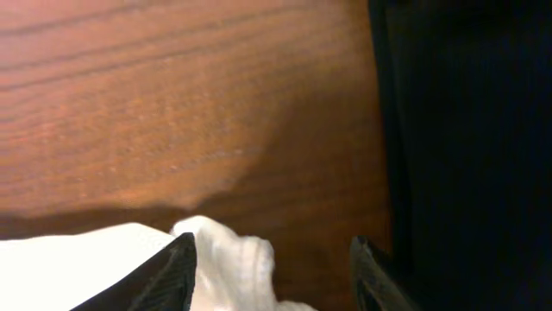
how far in front of the tool tip is the white cloth at <229, 254>, along the approach
Measure in mm. A rough figure will do. Number only.
Answer:
6
Lateral shift needed to align the end effector with the white cloth at <229, 254>, in mm? A rough figure will do. Number only. Use signs: + is right.
Answer:
-16
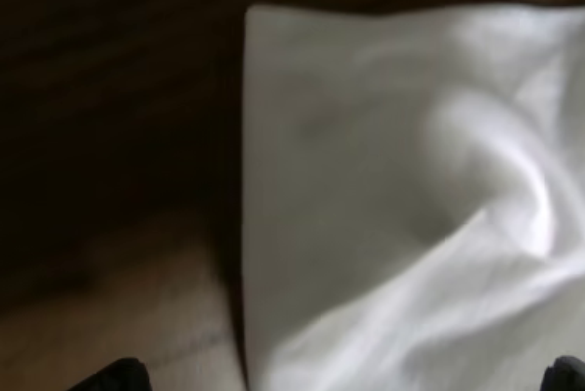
how far in front of the tool tip is the white cloth at <501, 206>, along the approach
Measure in mm. A rough figure will do. Number only.
Answer:
47
Lateral shift needed to align the end effector with the white cloth at <501, 206>, in mm? A rough figure will do. Number only. Use signs: + is right.
Answer:
40
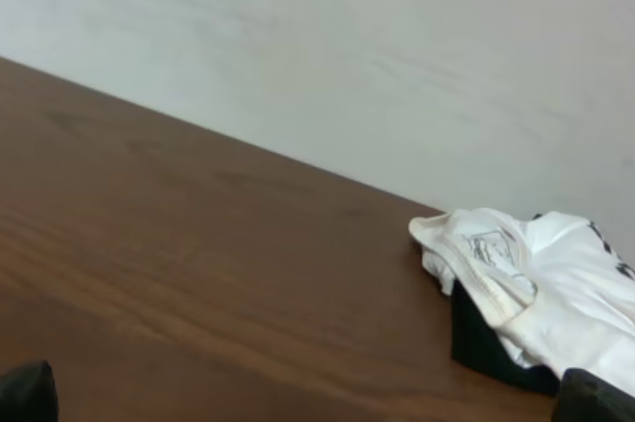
how far in front of the tool tip is the crumpled white T-shirt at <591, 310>, along the approach
Measure in mm. A rough figure will do. Number only.
Answer:
261
Lateral shift needed to align the end effector with the crumpled white T-shirt, in mm? A rough figure will do. Number only. Positive means right.
Answer:
223
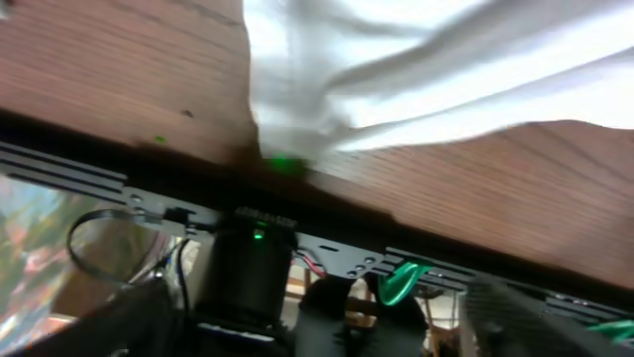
how far in front of the tool tip is the black rail at <99, 174>, along the approach
Measure in mm. A rough figure will do. Number only.
Answer:
139
Lateral shift needed to align the end effector with the black rail at <99, 174>, in mm? A rough figure will do. Number only. Count right as positive.
Answer:
-160
